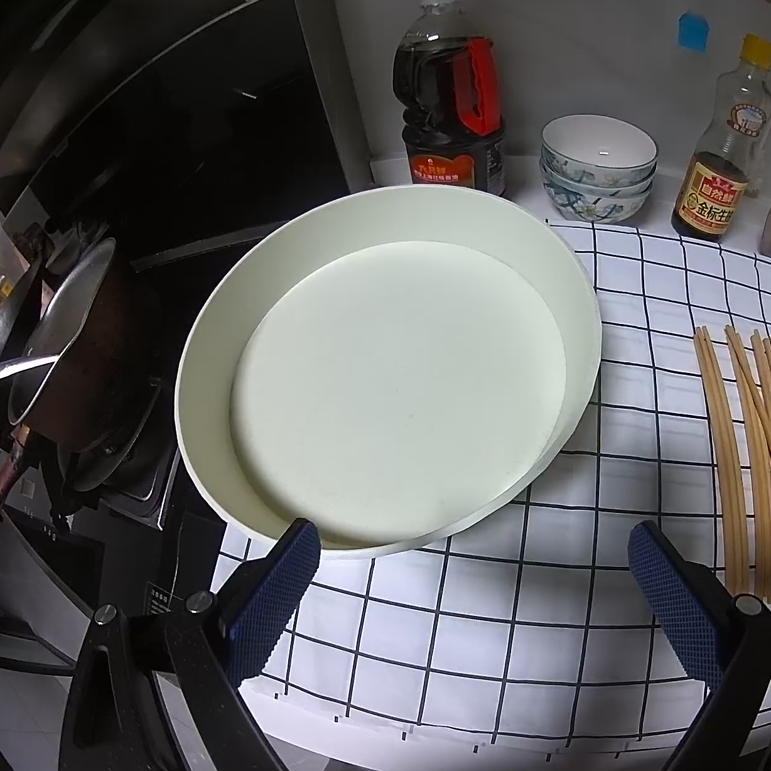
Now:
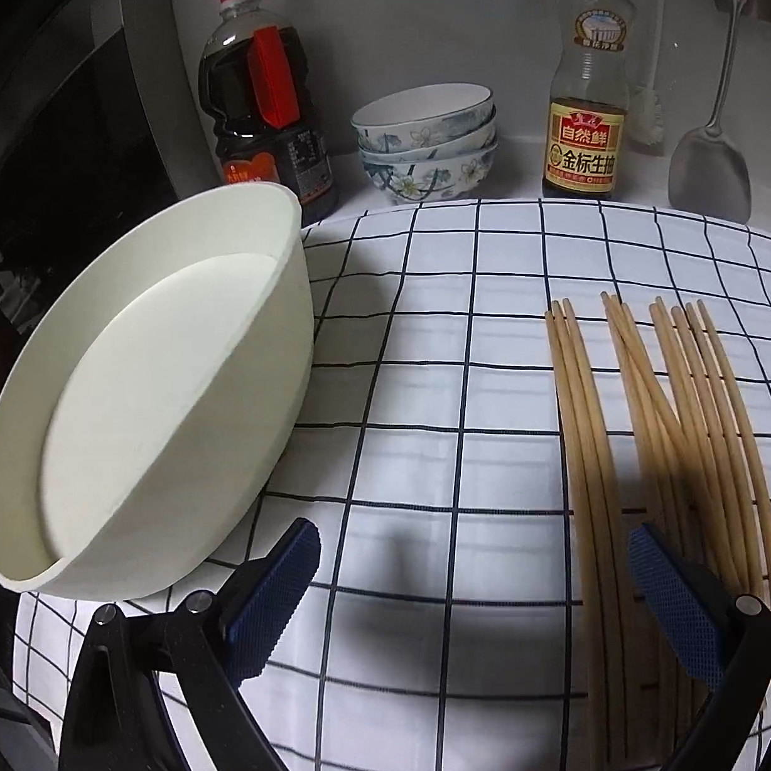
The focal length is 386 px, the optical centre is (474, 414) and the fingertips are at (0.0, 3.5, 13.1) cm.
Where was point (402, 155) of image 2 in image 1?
[592, 188]
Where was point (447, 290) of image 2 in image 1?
[629, 307]
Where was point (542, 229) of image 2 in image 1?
[685, 265]
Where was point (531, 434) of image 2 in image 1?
[691, 417]
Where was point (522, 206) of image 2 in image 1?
[670, 242]
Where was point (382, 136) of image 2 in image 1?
[580, 170]
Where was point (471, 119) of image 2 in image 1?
[646, 171]
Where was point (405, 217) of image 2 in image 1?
[586, 236]
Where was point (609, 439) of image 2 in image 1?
[733, 425]
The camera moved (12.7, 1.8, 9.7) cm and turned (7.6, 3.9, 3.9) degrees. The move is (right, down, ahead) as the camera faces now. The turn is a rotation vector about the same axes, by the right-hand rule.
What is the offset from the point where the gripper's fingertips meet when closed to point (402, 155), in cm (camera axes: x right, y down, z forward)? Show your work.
Match in image 1: (592, 188)
Lens distortion: too large to triangulate
Estimated depth ≈ 23.3 cm
Right of the camera ≈ -5.3 cm
Down from the camera ≈ -19.0 cm
From the fingertips = (right, down, depth) - fingertips = (-5.3, -19.0, 23.3) - (0.0, 3.5, 13.1) = (-5.3, -22.5, 10.2) cm
Would the fingertips close on that exact spot? no
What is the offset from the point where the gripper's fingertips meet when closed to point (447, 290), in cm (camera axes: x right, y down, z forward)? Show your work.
Match in image 1: (629, 307)
Lens distortion: too large to triangulate
Estimated depth ≈ 23.4 cm
Right of the camera ≈ -1.7 cm
Down from the camera ≈ -7.8 cm
From the fingertips = (right, down, depth) - fingertips = (-1.7, -7.8, 23.4) - (0.0, 3.5, 13.1) = (-1.7, -11.3, 10.3) cm
Would the fingertips close on that exact spot? no
